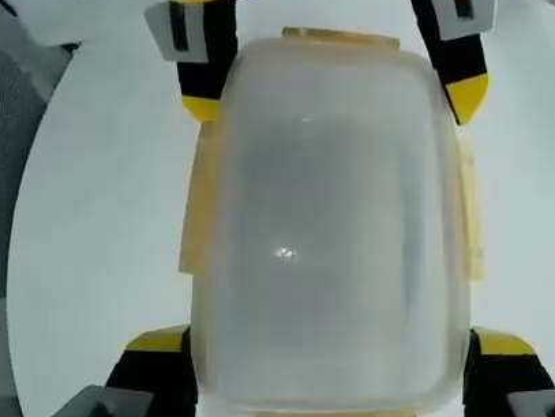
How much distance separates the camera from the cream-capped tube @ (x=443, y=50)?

This photo doesn't show any cream-capped tube.

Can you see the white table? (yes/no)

yes

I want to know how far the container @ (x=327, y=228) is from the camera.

13.5 cm

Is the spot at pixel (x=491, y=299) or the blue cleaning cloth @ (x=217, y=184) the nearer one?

This photo doesn't show any blue cleaning cloth.

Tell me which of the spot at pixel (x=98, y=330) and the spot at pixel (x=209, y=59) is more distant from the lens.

the spot at pixel (x=98, y=330)

